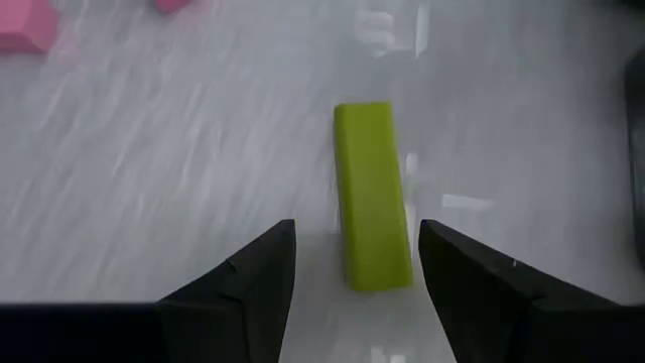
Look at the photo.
Q1. Guess how far the lime block located at (373, 192) is from the lens. Answer in centimetres.
A1. 14

Q2. Guess how far the surface at (349, 52) is from the lens. Answer in centimetres.
A2. 17

Q3. Guess how far the surface at (326, 190) is from the lens. Answer in centimetres.
A3. 15

Q4. Guess how far the surface at (163, 67) is from the lens. Answer in centimetres.
A4. 16

